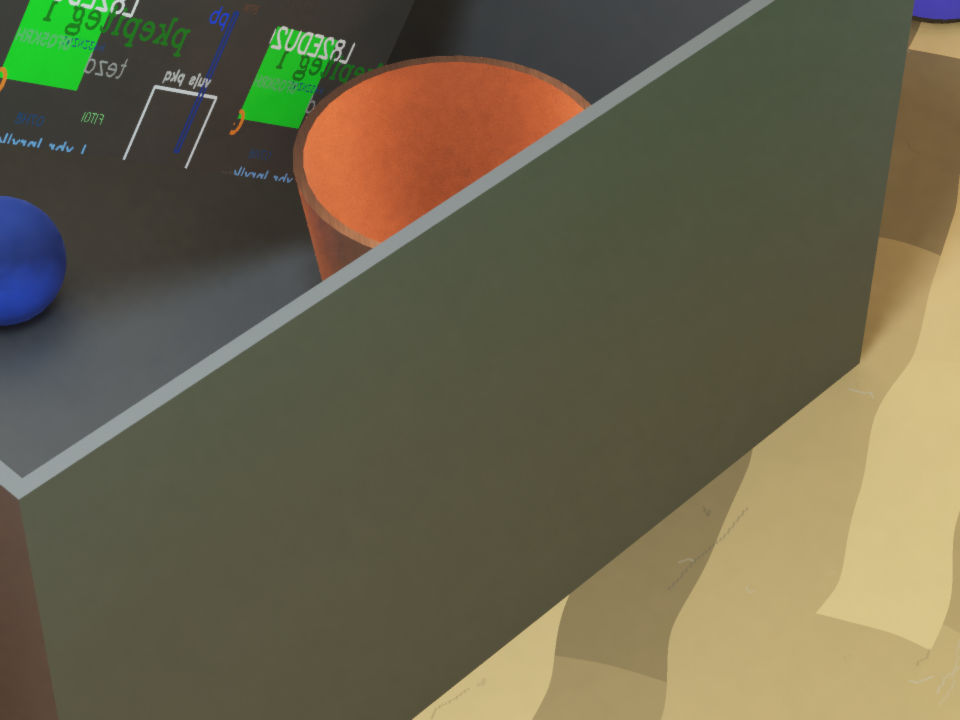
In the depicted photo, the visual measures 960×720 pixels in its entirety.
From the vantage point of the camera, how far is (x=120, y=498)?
536 millimetres

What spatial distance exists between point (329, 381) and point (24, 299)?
22.4 centimetres

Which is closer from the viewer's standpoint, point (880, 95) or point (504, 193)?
point (504, 193)

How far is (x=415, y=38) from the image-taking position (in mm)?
858

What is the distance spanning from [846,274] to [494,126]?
0.11 meters

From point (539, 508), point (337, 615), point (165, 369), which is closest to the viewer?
point (337, 615)

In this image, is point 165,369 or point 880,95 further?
point 165,369

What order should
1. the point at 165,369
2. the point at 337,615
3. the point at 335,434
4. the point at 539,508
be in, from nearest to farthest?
the point at 335,434
the point at 337,615
the point at 539,508
the point at 165,369

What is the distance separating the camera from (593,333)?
0.65 meters

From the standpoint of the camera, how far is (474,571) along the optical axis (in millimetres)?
668

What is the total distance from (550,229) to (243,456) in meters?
0.10

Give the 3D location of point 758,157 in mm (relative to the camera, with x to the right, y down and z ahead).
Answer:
(73, -53, 667)

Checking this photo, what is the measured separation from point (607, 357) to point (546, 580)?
0.244 feet

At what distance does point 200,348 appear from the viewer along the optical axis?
30.80 inches

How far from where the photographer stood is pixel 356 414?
1.925 ft

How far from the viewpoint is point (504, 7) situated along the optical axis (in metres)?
0.81

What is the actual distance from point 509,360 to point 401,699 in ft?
0.35

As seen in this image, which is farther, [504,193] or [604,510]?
[604,510]

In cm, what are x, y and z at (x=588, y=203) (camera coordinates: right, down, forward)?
(2.6, -3.8, 61.5)

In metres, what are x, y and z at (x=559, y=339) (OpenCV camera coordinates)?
(0.020, -0.005, 0.639)

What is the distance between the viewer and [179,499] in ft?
1.81

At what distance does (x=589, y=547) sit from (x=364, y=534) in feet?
0.36

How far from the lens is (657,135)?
62.3 cm
